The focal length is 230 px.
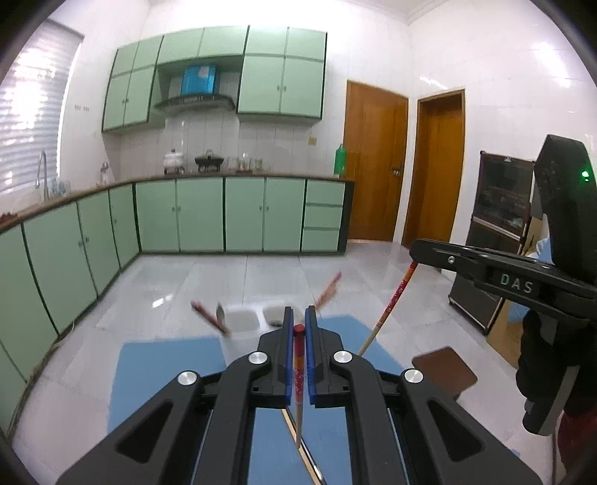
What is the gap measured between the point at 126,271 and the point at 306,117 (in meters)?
2.162

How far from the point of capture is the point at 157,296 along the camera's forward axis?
1387mm

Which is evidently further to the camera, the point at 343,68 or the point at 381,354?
the point at 343,68

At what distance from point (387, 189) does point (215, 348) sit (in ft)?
9.244

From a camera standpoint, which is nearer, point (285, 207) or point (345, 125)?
point (285, 207)

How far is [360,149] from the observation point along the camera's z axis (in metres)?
2.454

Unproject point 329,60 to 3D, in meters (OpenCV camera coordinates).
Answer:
(0.359, -2.257, 1.958)

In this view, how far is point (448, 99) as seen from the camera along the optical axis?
1.721 m

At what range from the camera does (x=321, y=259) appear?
2219mm

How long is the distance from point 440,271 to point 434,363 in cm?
175.7

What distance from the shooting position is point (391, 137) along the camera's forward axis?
2.447 meters

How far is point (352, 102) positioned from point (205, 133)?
1709 millimetres

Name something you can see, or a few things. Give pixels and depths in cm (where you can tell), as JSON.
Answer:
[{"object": "dark cabinet", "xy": [500, 231]}, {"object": "red-topped chopstick", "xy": [298, 376]}, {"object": "blue mat", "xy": [164, 373], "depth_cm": 34.1}]

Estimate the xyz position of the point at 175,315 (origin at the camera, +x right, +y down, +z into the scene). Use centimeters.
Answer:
(-76.2, 38.4, 124.1)

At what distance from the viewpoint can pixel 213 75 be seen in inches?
64.43

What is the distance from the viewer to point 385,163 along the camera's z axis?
257.0 centimetres

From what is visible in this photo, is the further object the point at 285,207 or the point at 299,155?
the point at 299,155

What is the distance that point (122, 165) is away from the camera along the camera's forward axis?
1.996 meters
